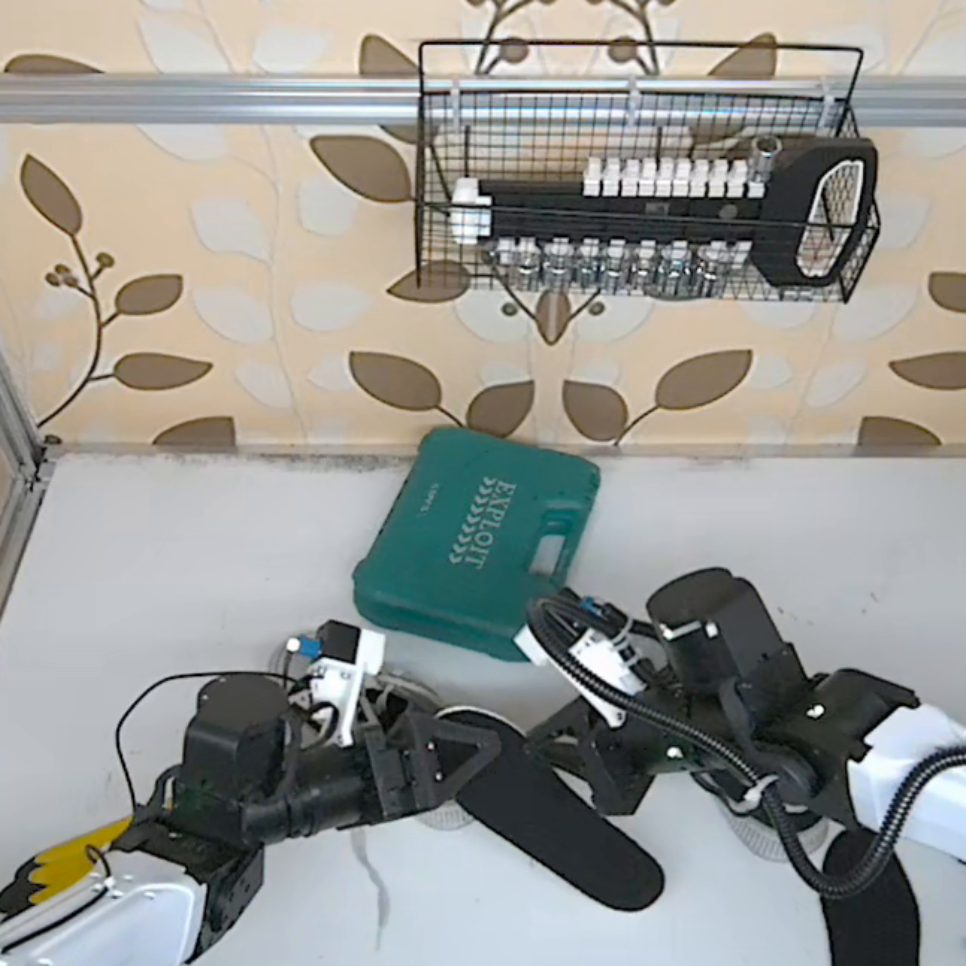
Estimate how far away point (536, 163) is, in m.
0.965
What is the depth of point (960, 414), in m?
1.228
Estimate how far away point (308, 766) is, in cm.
75.4
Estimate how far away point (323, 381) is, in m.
1.193
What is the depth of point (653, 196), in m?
0.840
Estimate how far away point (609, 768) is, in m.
0.722
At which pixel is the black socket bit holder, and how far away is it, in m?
(808, 215), 0.858 m
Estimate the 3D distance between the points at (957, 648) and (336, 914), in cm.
63.8
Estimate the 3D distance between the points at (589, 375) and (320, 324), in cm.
29.5
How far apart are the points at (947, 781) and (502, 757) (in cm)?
32.4
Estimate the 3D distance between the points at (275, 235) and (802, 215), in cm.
48.8
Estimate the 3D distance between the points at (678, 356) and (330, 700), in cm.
59.4
